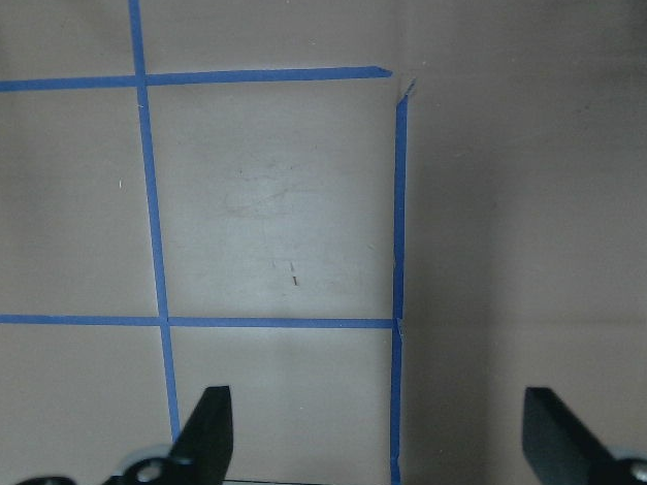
Where along the depth axis is the surface at column 248, row 415, counting from the camera? A rough figure will do. 52 centimeters
Guess how far the surface at column 151, row 379 is from the lens. A rough figure will do. 52 centimeters
please estimate depth for the surface at column 428, row 17
A rough figure will do. 41 centimeters
Taking 90 centimeters as the threshold, is the surface at column 490, row 464 beyond it from the camera? (Y/N) N
Camera distance of the surface at column 61, row 457? A rough figure will do. 55 centimeters
Along the viewing direction, how far away is the surface at column 607, row 76? A rough figure will do. 41 centimeters
Find the distance between the surface at column 101, row 114 and the surface at column 248, row 415. A rough figure will do. 34 centimeters
What distance separates the surface at column 61, row 457 from the surface at column 428, row 17? A rough figure will do. 60 centimeters
